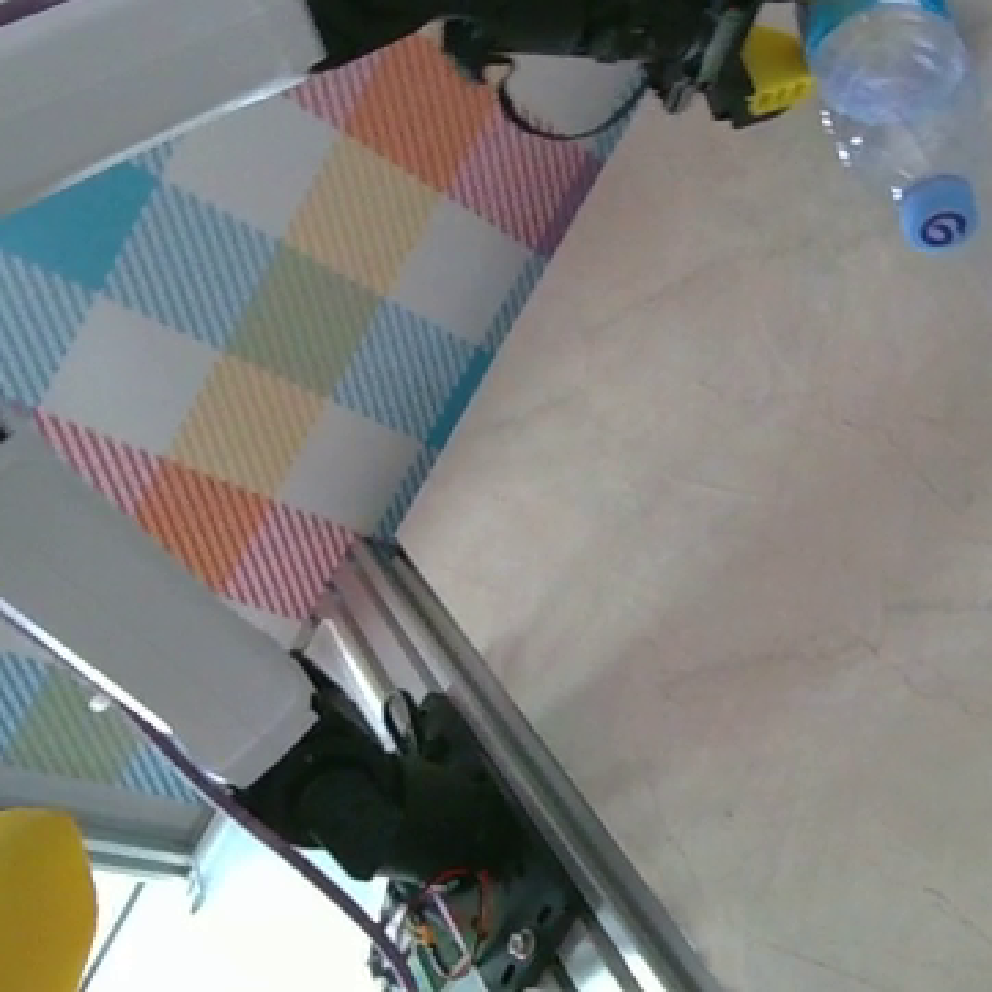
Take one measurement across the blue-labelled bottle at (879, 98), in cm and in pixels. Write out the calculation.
Actual size ≈ 7.4 cm
Edges: (820, 113), (972, 75)
Size in pixels = √((972 − 820)² + (113 − 75)²) = 157 px
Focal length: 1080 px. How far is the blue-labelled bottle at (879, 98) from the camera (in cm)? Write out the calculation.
Depth = focal length × actual size ÷ size in pixels = 1080 × 7.4 ÷ 157 = 50.9 cm
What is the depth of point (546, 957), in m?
0.515
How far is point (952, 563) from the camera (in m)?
0.436
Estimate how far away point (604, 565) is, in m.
0.603
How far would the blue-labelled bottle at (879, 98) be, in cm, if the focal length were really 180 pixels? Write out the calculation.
Depth = focal length × actual size ÷ size in pixels = 180 × 7.4 ÷ 157 = 8.5 cm
